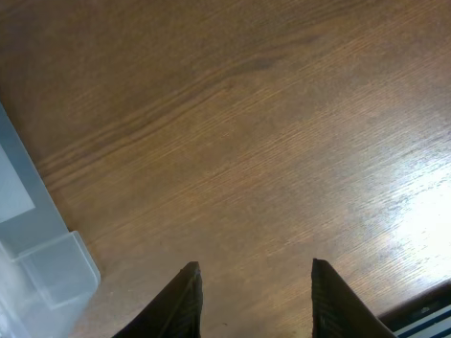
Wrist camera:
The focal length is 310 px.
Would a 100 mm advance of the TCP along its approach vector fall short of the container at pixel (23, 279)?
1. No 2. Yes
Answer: 2.
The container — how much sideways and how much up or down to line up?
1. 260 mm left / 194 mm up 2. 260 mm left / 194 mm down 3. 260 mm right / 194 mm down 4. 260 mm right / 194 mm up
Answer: 2.
